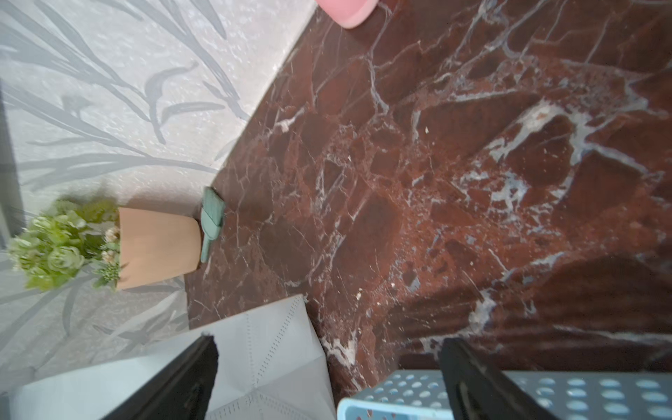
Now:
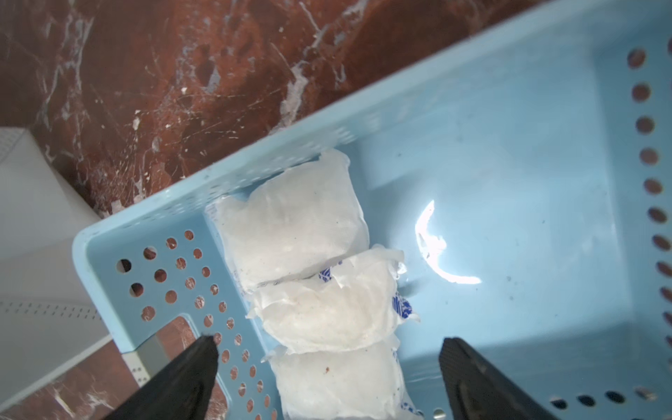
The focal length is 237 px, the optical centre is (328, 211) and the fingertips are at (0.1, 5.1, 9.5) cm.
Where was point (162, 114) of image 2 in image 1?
[376, 295]
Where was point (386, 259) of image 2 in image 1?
out of view
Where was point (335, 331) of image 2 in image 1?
out of view
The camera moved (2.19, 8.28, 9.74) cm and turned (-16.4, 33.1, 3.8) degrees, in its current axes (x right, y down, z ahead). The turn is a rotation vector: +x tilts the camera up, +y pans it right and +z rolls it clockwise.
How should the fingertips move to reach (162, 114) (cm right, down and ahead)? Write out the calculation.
In image 1: (376, 295)
Lens distortion: small, but non-square pixels can throw off triangulation
Estimated depth ≈ 18.6 cm
Right of the camera ≈ -13.0 cm
Down from the camera ≈ -7.2 cm
Offset = (right, down, depth) − fingertips = (-13.0, -7.2, 18.6) − (0.1, 5.1, 9.5) = (-13.1, -12.3, 9.1) cm
Between the fingers? no
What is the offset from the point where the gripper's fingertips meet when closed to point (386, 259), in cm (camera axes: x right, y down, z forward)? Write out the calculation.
In image 1: out of view, so can't triangulate
Estimated depth ≈ 12.9 cm
Right of the camera = (x − centre x) × depth / focal length = (386 − 328) × 12.9 / 237 = 3.2 cm
Down from the camera = (y − centre y) × depth / focal length = (259 − 211) × 12.9 / 237 = 2.6 cm
Offset = (right, down, depth) − fingertips = (3.2, 2.6, 12.9) − (0.1, 5.1, 9.5) = (3.1, -2.5, 3.4) cm
Between the fingers? no
